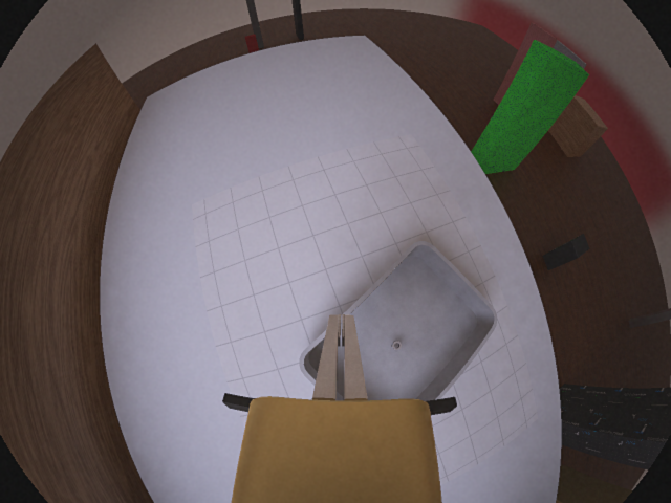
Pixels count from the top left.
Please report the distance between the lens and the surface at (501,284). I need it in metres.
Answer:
0.264 m.
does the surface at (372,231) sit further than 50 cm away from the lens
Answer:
No.
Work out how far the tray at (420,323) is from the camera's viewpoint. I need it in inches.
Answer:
9.8 in.
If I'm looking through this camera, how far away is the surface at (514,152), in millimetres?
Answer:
1074 mm.
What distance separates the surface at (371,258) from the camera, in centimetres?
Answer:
27.9 cm.
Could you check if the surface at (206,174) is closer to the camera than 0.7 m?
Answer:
Yes.
